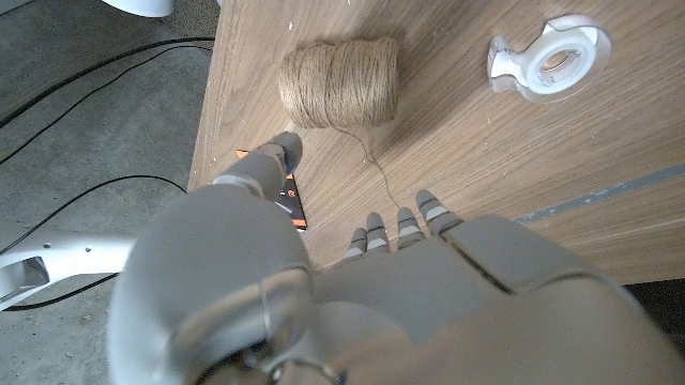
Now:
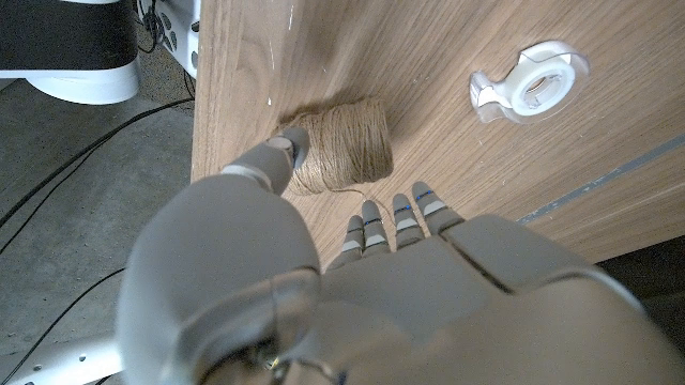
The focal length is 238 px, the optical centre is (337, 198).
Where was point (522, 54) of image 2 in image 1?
[548, 23]
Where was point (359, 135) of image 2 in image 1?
[367, 67]
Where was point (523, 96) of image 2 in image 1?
[539, 72]
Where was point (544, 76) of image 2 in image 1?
[564, 50]
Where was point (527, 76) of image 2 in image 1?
[546, 47]
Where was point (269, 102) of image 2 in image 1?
[290, 26]
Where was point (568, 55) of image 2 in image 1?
[594, 29]
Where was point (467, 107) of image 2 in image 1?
[482, 76]
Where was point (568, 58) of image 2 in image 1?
[594, 34]
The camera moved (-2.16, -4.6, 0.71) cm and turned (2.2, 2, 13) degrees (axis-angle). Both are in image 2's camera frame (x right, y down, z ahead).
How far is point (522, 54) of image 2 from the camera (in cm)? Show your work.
Match in image 1: (548, 23)
Lens distortion: small, but non-square pixels can throw off triangulation
Depth ≈ 19.2 cm
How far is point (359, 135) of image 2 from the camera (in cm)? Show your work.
Match in image 1: (367, 67)
Lens distortion: small, but non-square pixels can throw off triangulation
Depth ≈ 19.3 cm
